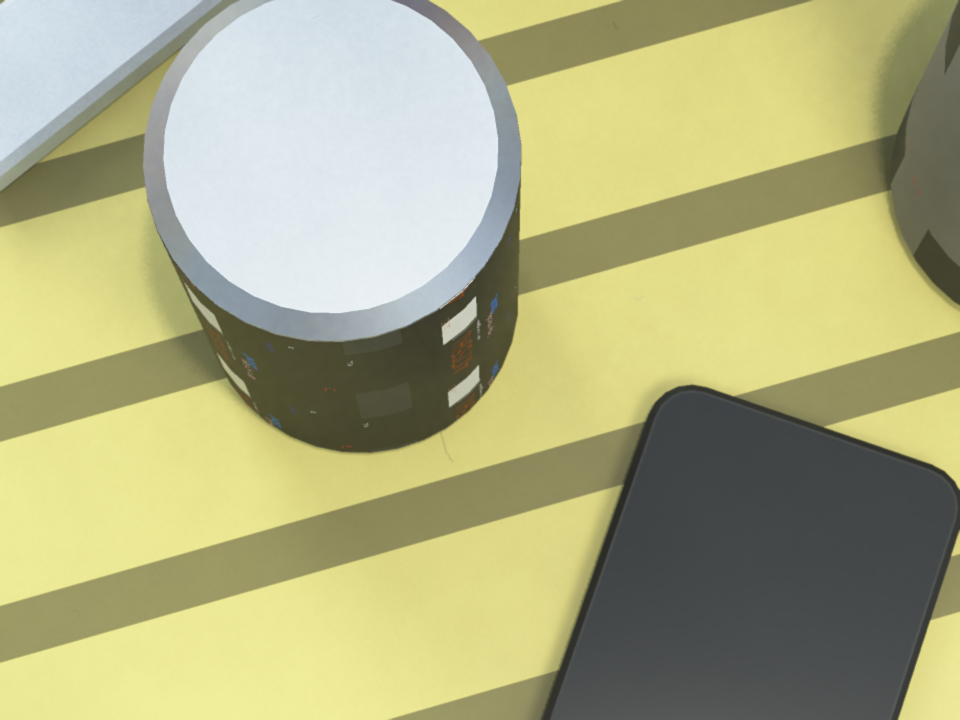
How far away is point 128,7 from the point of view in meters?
0.64

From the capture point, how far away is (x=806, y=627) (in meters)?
0.61

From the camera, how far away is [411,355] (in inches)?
21.17

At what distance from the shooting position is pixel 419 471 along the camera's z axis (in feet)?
2.06

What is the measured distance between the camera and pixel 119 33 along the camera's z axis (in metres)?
0.64

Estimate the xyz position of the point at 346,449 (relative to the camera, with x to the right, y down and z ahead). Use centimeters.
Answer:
(-2.8, 1.9, 62.0)

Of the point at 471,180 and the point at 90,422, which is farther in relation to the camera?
the point at 90,422

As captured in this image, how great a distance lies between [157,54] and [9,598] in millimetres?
120

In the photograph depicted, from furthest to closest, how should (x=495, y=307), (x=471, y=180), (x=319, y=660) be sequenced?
1. (x=319, y=660)
2. (x=495, y=307)
3. (x=471, y=180)

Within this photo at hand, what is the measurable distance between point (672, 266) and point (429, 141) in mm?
132

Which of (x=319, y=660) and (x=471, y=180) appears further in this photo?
(x=319, y=660)

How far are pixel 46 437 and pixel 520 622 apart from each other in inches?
4.23

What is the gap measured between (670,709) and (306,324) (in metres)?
0.14

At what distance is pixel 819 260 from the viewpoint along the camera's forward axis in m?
0.64

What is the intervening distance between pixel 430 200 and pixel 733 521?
134 millimetres

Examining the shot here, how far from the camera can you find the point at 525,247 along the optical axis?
63.7 centimetres

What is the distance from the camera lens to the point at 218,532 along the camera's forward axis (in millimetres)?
625

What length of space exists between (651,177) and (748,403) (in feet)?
0.18

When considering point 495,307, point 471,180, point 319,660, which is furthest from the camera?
point 319,660

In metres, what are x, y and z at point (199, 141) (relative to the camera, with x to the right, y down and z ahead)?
(-0.049, -0.038, 0.516)

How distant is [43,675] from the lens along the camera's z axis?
619 millimetres

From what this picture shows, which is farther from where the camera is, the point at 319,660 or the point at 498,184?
the point at 319,660

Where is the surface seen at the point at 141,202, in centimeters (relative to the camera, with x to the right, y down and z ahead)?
(-7.3, -3.4, 64.0)
